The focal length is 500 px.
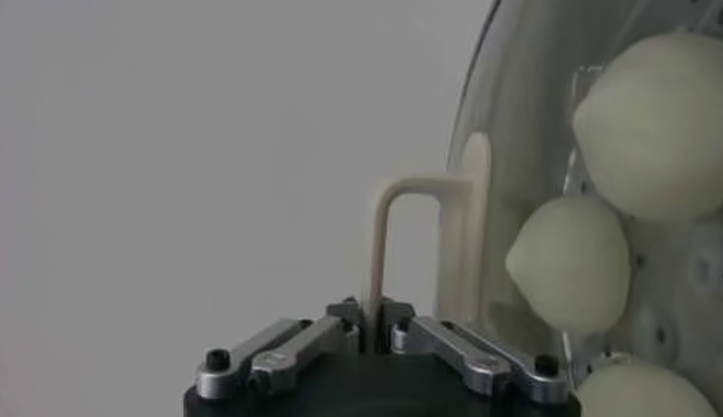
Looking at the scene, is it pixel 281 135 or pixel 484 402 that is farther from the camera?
pixel 281 135

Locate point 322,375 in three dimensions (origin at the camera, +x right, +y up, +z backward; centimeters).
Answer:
(-1.3, -5.4, -16.4)

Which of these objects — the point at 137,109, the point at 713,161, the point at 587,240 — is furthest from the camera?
the point at 137,109

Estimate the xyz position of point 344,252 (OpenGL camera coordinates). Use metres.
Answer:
(-0.018, -0.046, -0.528)

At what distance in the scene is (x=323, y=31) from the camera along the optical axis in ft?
1.639

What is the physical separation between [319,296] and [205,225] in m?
0.140

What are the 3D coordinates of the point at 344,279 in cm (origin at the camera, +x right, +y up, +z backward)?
(-1.8, -7.5, -53.2)

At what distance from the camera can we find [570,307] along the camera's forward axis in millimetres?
274

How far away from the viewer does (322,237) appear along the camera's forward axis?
1.720 ft

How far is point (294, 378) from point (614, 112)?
0.552 ft

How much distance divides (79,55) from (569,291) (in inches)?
19.30

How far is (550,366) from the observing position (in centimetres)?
15.9

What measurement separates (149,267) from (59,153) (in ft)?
0.479

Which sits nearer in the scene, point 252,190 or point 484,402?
point 484,402

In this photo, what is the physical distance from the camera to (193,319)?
526 mm

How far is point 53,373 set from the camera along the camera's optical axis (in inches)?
20.62

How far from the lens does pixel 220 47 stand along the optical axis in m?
0.493

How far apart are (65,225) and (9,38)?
19.5 cm

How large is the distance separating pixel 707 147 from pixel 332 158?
374mm

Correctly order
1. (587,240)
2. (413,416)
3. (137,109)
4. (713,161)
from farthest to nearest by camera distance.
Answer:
(137,109)
(587,240)
(713,161)
(413,416)

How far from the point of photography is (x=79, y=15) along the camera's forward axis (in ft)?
1.576

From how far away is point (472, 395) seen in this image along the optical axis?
15.5 cm

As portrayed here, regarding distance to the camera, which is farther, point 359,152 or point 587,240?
point 359,152
